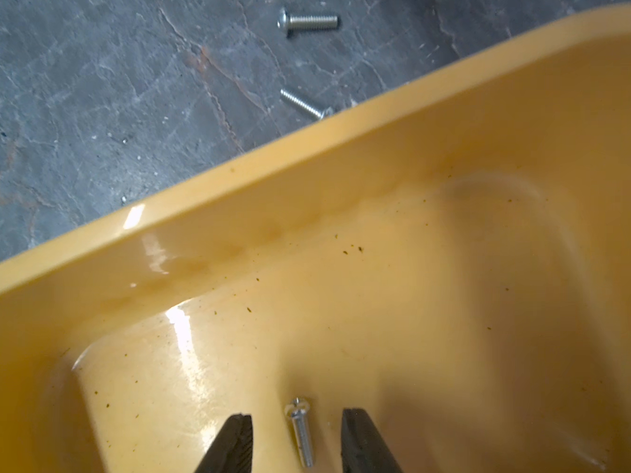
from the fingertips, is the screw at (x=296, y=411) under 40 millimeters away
yep

